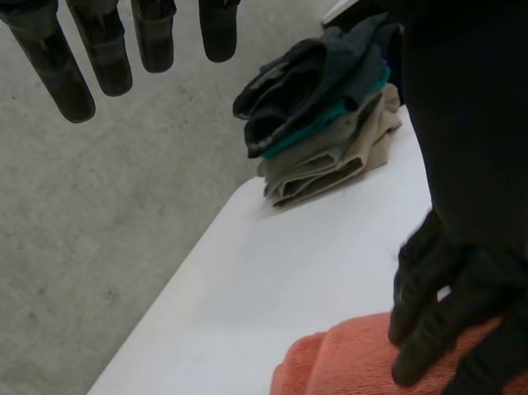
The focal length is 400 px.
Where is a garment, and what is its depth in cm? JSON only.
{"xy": [336, 66], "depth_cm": 49.4}
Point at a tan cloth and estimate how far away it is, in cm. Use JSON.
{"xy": [330, 166], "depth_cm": 58.7}
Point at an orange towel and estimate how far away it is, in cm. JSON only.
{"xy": [334, 390], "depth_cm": 27.8}
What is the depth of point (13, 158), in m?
0.67
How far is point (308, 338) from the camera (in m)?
0.34
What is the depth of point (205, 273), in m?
0.70
